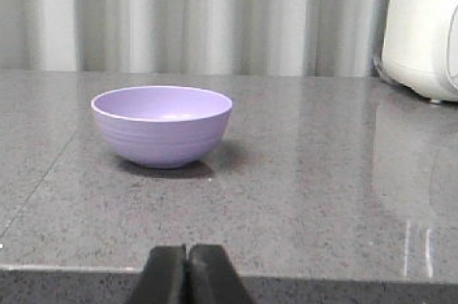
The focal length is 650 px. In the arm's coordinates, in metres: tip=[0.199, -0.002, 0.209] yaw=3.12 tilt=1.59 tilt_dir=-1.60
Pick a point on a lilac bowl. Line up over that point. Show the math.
Lilac bowl: pixel (156, 126)
Going straight down, the gripper lands: below the picture
Offset right in the picture ~ -0.019 m
Offset up in the picture ~ 0.410 m
Picture right, in the arm's axes = (cos(yaw), sin(yaw)) = (cos(3.12), sin(3.12)) = (-1.000, 0.022)
Picture up, in the arm's axes = (-sin(yaw), cos(yaw)) = (-0.022, -1.000)
Move = offset right * picture right + offset up * picture up = -0.019 * (-1.000, 0.022) + 0.410 * (-0.022, -1.000) = (0.010, -0.410) m
Goal = tip + move = (0.199, -0.002) + (0.010, -0.410) = (0.209, -0.412) m
Length of the move = sqrt(0.010**2 + (-0.410)**2) = 0.410 m
Already lined up (within 0.02 m)? 0.410 >= 0.02, so no
